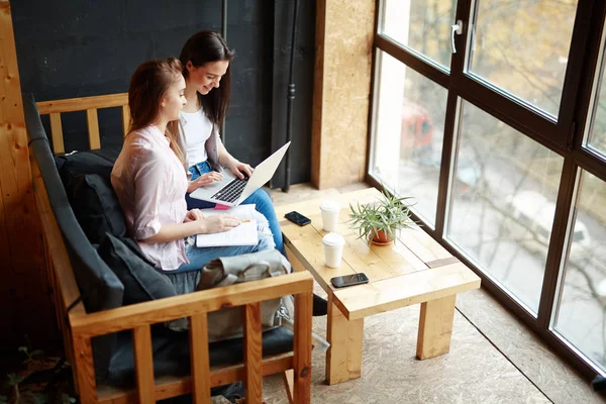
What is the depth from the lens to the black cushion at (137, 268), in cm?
239.1
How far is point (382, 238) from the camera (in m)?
3.246
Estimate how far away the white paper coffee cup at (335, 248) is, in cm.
304.9
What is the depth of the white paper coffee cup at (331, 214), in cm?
333.4
